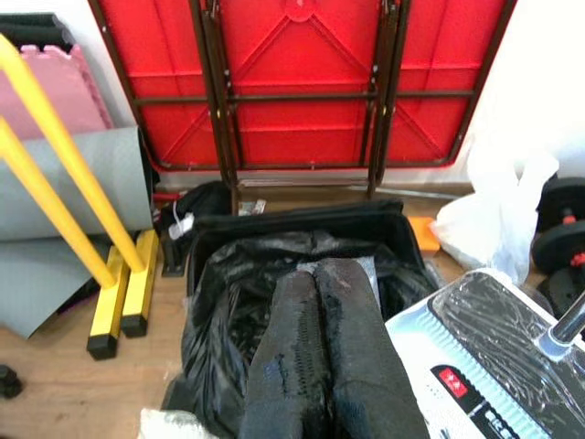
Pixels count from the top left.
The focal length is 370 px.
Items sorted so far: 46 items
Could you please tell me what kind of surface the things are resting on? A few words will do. A wood-look floor
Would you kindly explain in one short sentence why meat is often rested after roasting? Resting helps the meat hold on to its juices when it is sliced.
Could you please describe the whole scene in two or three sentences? A dark gripper reaches over a black bin with a black plastic liner. Behind it, a red folded panel with a dark metal frame leans against a white wall. Yellow bars and a rolled grey mat are on the left, while a white plastic bag and a plastic-wrapped item are on the right.
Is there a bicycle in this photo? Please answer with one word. No
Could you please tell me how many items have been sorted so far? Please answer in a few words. 46 items
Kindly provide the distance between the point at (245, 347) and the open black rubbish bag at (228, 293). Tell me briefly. About 14 centimeters, straight-line.
